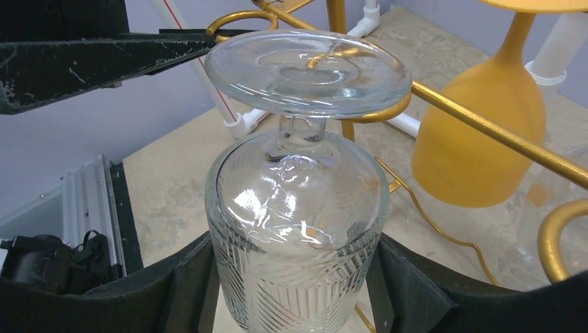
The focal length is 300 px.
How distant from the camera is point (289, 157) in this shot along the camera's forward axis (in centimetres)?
9.6

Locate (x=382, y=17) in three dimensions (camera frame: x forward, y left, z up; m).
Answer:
(0.674, -0.186, 0.345)

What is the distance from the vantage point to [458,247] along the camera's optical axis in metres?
0.382

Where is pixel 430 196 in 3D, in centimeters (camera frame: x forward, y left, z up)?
(42.6, -18.6, -3.7)

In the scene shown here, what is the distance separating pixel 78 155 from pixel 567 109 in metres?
0.866

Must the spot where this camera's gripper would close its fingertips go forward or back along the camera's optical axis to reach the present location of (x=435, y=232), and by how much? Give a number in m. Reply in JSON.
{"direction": "forward", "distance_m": 0.251}

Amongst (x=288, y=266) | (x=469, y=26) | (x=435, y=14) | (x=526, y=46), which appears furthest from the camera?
(x=435, y=14)

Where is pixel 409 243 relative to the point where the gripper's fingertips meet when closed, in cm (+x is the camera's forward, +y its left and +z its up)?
(25.1, -14.8, -7.0)

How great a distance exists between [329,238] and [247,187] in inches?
1.18

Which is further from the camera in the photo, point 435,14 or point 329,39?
point 435,14

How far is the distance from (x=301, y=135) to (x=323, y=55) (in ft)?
0.085

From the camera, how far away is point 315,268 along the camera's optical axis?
0.294 ft

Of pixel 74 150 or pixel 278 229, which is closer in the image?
pixel 278 229

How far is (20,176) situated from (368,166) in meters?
0.724

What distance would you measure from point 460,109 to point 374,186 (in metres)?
0.059

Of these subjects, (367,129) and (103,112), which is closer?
(367,129)

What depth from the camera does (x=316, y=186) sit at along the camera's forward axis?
93 mm

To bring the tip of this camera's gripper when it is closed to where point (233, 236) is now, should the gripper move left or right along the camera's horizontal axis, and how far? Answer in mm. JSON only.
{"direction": "left", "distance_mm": 18}

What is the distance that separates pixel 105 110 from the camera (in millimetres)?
562

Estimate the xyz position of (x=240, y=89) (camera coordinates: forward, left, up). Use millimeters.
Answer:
(79, 16, 21)

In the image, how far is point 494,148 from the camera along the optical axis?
18.4 cm

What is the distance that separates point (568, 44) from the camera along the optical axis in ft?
0.784

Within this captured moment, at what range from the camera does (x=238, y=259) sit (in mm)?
93

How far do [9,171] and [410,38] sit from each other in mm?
814

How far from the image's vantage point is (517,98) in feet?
0.557

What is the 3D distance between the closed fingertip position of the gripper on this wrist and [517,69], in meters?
0.149

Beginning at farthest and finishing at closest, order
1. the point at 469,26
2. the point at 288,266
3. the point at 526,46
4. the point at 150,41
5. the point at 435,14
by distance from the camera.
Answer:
the point at 435,14
the point at 469,26
the point at 526,46
the point at 150,41
the point at 288,266
